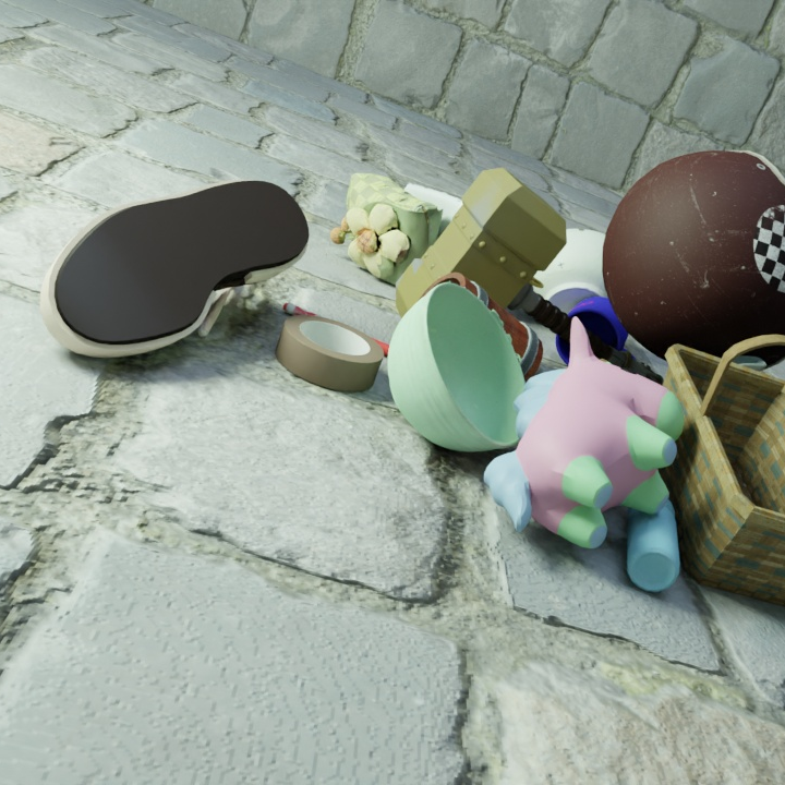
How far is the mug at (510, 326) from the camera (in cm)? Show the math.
Endpoints: (445, 274), (540, 366)
True size ≈ 12.8 cm
Size in pixels = √((540 - 445)² + (366 - 274)²) = 132 px
Focal length ≈ 1000 px
Depth = focal length · true size / size in pixels = 1000 · 12.8 / 132 = 97.0 cm
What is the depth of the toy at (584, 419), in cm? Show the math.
Endpoints: (614, 365), (516, 530)
True size ≈ 15.7 cm
Size in pixels = √((614 - 516)² + (530 - 365)²) = 192 px
Depth = focal length · true size / size in pixels = 1000 · 15.7 / 192 = 81.8 cm
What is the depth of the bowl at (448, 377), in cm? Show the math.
Endpoints: (456, 284), (456, 451)
True size ≈ 14.4 cm
Size in pixels = 451 - 284 = 167 px
Depth = focal length · true size / size in pixels = 1000 · 14.4 / 167 = 86.2 cm
